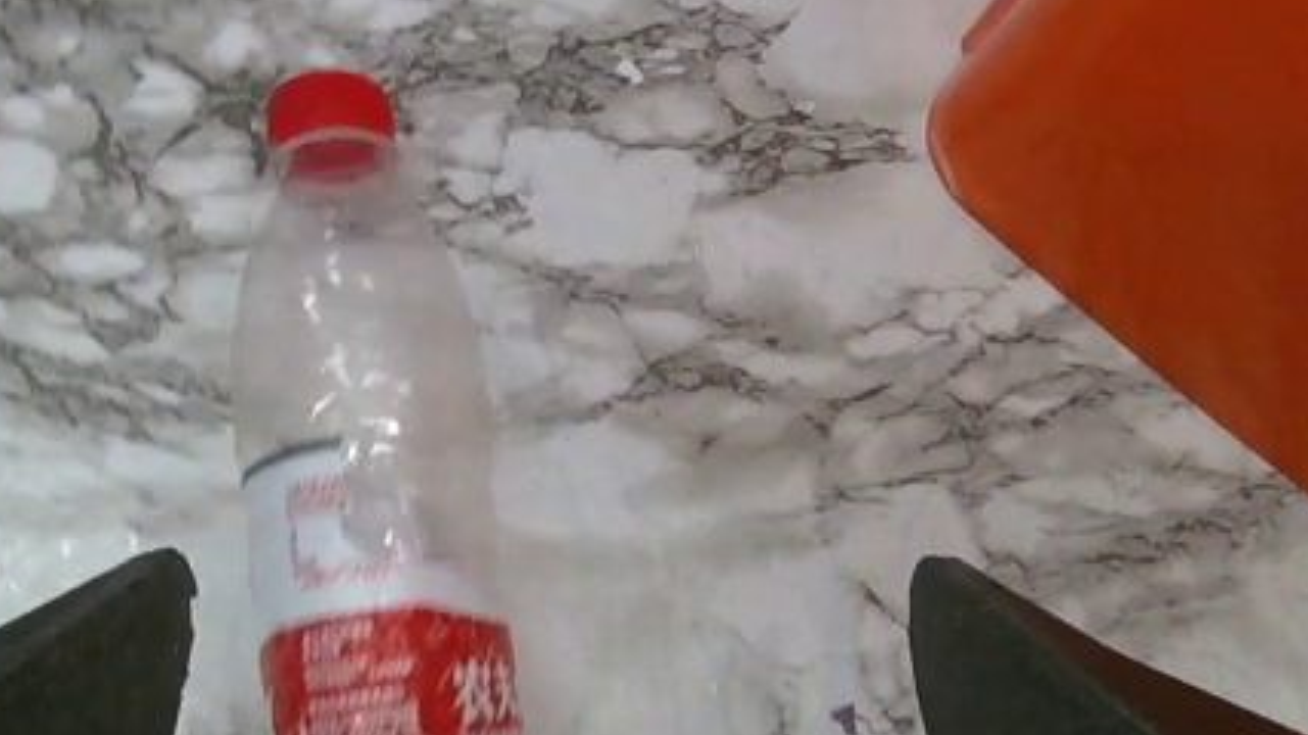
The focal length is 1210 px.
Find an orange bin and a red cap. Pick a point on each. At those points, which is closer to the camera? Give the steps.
Orange bin: pixel (1263, 108), depth ≈ 26.5 cm
Red cap: pixel (310, 102), depth ≈ 31.1 cm
Compare the depths: 26.5 < 31.1
Answer: orange bin
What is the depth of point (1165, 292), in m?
0.339
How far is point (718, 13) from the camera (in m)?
0.364
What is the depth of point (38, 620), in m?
0.117
